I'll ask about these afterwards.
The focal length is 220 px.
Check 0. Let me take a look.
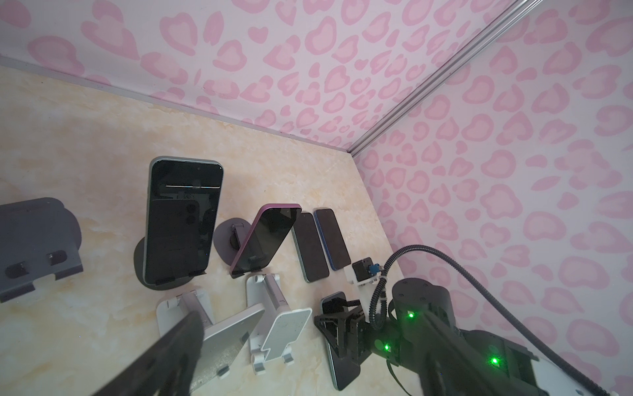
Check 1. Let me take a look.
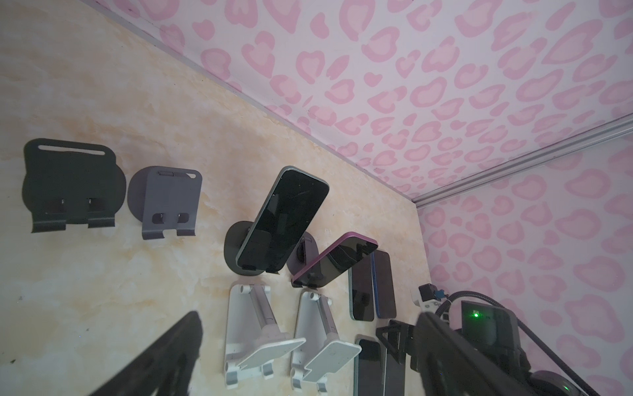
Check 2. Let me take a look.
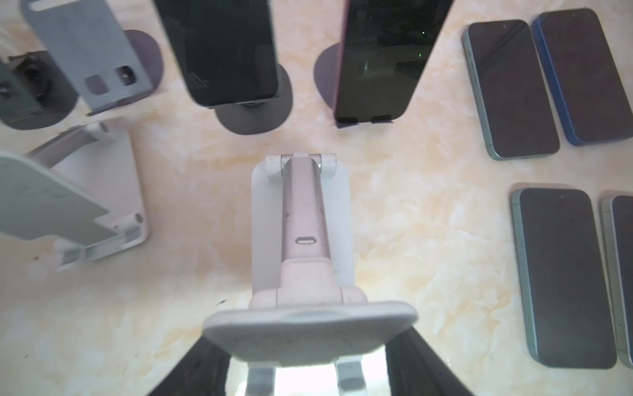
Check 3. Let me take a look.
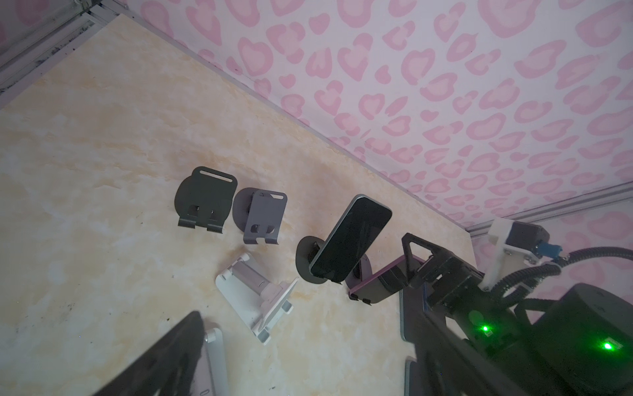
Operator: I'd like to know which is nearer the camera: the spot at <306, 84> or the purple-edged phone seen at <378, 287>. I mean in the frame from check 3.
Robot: The purple-edged phone seen at <378, 287>, I think.
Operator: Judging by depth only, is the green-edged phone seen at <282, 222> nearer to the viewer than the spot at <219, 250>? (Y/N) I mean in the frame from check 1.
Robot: Y.
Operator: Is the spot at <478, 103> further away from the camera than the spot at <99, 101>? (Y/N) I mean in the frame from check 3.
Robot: Y.
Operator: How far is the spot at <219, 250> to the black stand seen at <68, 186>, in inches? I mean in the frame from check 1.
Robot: That's roughly 7.0 inches.
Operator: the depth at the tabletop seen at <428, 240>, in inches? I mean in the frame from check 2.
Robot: 8.2 inches from the camera.
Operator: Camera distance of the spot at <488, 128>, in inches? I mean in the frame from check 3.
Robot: The spot at <488, 128> sits about 19.9 inches away.
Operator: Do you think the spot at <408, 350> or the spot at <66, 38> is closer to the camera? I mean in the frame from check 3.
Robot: Should be the spot at <66, 38>.
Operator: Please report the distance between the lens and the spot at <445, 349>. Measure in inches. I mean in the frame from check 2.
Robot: It's roughly 7.6 inches from the lens.
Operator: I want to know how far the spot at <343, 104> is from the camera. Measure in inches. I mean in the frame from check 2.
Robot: Estimated at 7.8 inches.
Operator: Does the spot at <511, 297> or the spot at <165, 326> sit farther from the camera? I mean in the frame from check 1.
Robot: Probably the spot at <511, 297>.
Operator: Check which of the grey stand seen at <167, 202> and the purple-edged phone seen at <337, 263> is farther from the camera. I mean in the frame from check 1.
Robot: It would be the purple-edged phone.
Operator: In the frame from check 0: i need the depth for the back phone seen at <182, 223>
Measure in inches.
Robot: 9.8 inches from the camera.
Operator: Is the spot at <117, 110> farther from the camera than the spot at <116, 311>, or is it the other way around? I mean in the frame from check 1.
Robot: Probably the spot at <117, 110>.
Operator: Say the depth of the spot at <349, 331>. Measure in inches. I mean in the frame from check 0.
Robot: Approximately 14.1 inches.
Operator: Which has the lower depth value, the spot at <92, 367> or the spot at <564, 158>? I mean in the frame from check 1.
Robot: The spot at <92, 367>.
